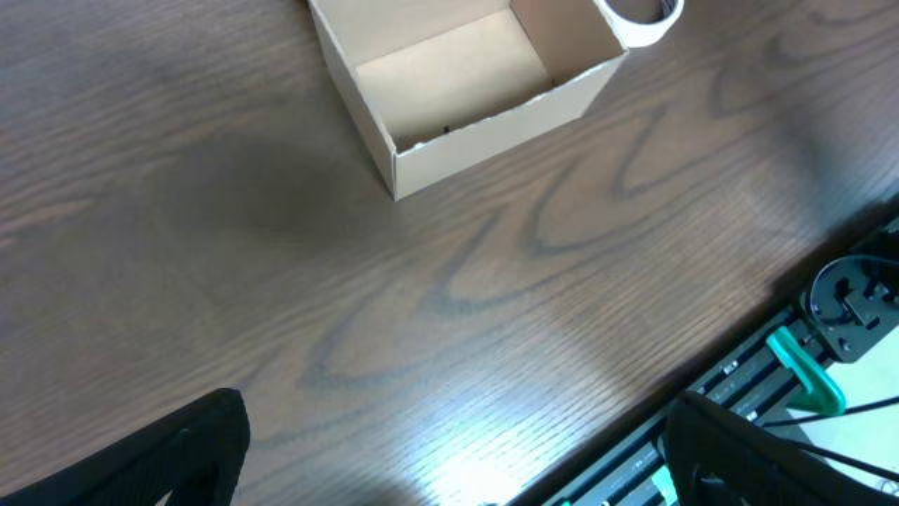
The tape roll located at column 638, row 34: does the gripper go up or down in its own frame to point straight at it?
Up
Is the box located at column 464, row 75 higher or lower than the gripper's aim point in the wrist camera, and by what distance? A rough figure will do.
Up by 36mm
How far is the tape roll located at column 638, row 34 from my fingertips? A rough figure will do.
447mm
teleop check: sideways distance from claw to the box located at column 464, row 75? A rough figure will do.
Right by 9mm
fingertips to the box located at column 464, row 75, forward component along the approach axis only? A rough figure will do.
378mm
